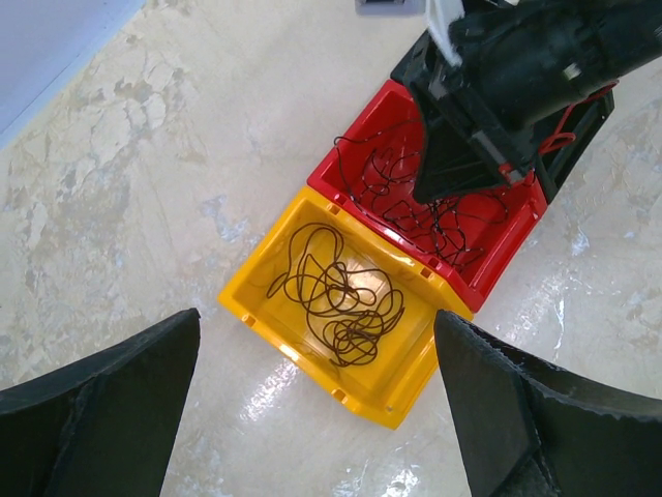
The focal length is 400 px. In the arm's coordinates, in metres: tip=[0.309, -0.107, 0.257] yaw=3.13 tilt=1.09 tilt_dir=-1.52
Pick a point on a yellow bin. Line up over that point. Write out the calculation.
Yellow bin: pixel (380, 390)
Spot straight below the gripper: (355, 339)
Offset right in the picture ≈ 0.023 m
Offset up in the picture ≈ -0.046 m
Picture right, in the arm's axes = (cos(yaw), sin(yaw)) = (cos(3.13), sin(3.13)) = (-1.000, 0.012)
Picture up, in the arm's axes = (-sin(yaw), cos(yaw)) = (-0.012, -1.000)
Move = offset right * picture right + offset up * picture up = 0.023 * (-1.000, 0.012) + (-0.046) * (-0.012, -1.000) = (-0.022, 0.046) m
New position = tip + move = (0.309, -0.107) + (-0.022, 0.046) = (0.287, -0.061) m
Length of the move = sqrt((-0.022)^2 + 0.046^2) = 0.051 m
Lined up to begin with (within 0.02 m)? 0.051 >= 0.02, so no
